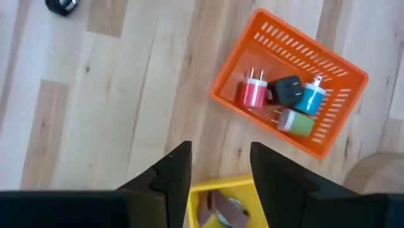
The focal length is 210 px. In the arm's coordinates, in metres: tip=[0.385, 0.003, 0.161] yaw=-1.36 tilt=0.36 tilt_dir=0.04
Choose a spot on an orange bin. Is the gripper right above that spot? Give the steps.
Orange bin: at (297, 95)
Where the gripper would land: (201, 128)
Error right in the image ≈ 0.113 m
Error up in the image ≈ 0.043 m
Image right, in the arm's axes = (cos(yaw), sin(yaw)) = (cos(-1.36), sin(-1.36)) = (0.209, -0.978)
Image up, in the arm's axes = (-sin(yaw), cos(yaw)) = (0.978, 0.209)
Move = error right · image right + error up · image up = 0.113 · (0.209, -0.978) + 0.043 · (0.978, 0.209) = (0.066, -0.102) m
New position = tip + move = (0.385, 0.003) + (0.066, -0.102) = (0.451, -0.099) m
Distance to move = √(0.066² + (-0.102)²) = 0.121 m
Lined up (within 0.02 m)? 0.121 ≥ 0.02, so no
